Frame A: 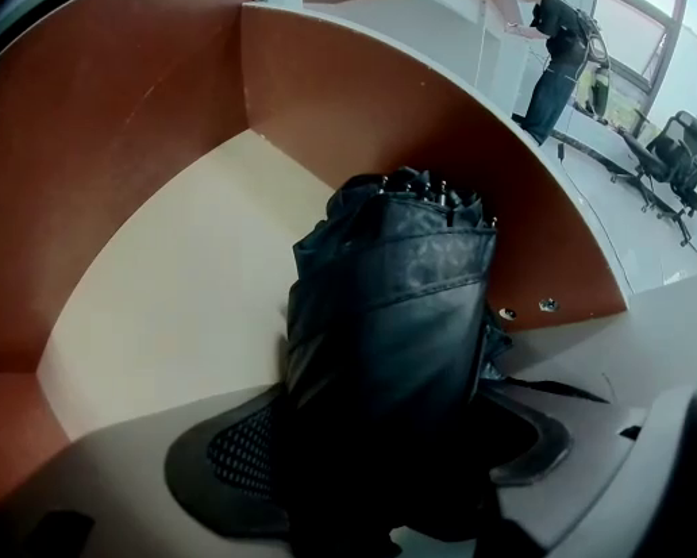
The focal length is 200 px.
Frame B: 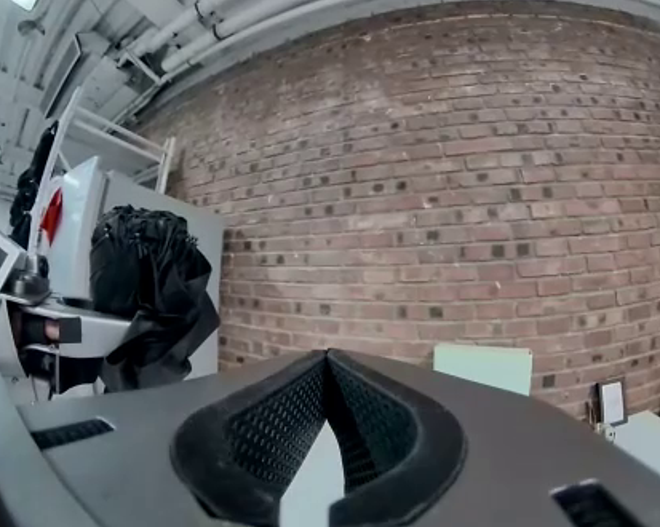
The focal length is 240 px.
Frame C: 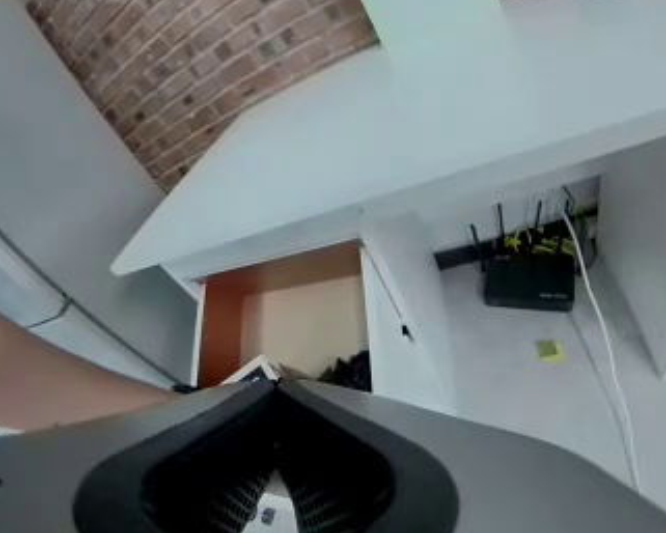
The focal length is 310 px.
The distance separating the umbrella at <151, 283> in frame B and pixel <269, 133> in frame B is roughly 101.1 centimeters.
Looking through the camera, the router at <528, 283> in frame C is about 83.9 centimeters away.
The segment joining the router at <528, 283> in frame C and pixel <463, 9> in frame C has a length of 70.4 centimeters.
